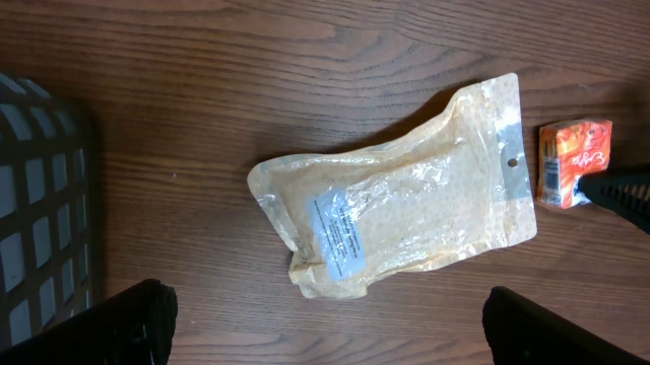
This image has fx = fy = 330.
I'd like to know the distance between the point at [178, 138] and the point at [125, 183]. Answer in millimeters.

I get 58mm.

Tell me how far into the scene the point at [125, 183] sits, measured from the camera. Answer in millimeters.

Close to 270mm.

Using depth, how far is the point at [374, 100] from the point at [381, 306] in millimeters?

It comes to 199mm.

